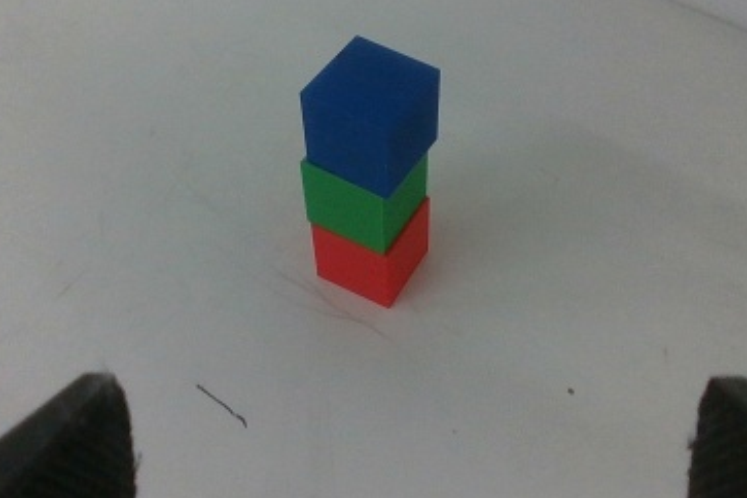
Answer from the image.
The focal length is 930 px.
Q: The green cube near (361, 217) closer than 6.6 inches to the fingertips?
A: No.
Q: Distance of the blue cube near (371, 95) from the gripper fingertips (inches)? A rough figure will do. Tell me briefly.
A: Estimated at 13 inches.
